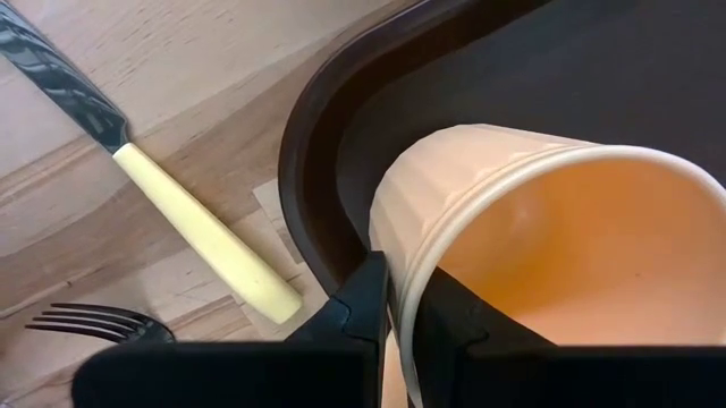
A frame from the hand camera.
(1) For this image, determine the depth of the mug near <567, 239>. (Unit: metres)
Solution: 0.140 m
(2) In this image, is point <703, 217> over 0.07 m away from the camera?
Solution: yes
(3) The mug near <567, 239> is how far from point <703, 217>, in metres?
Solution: 0.049 m
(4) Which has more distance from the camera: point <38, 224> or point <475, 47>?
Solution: point <38, 224>
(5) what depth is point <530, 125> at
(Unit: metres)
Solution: 0.166 m
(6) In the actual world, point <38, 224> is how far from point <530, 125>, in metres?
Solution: 0.239 m
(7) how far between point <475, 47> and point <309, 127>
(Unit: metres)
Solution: 0.078 m
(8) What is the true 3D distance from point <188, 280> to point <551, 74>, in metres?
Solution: 0.200 m
